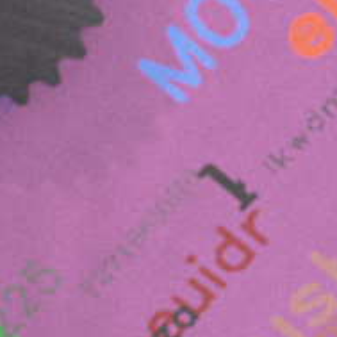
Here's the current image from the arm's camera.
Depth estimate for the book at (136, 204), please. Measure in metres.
That's 0.130m.
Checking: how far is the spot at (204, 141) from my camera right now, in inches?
About 5.1in.
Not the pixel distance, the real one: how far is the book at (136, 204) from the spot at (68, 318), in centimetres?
Roughly 2.5cm.
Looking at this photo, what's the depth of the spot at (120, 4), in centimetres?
Roughly 11.9cm.
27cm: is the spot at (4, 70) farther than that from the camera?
No.
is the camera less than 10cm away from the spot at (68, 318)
No.
